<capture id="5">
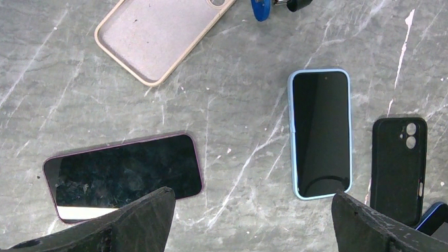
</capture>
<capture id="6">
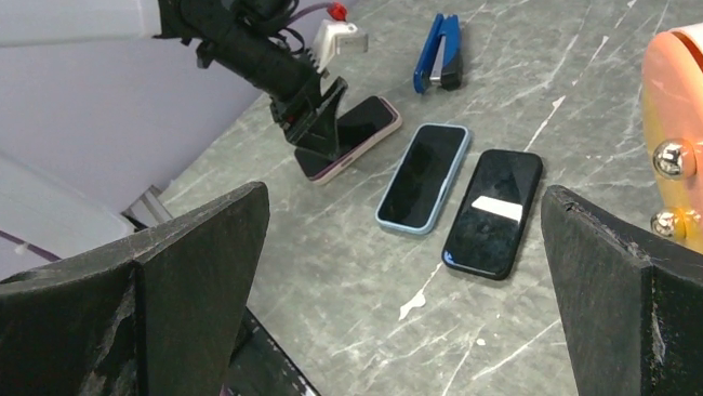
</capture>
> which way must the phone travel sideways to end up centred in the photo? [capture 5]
left
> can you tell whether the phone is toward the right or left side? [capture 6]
right
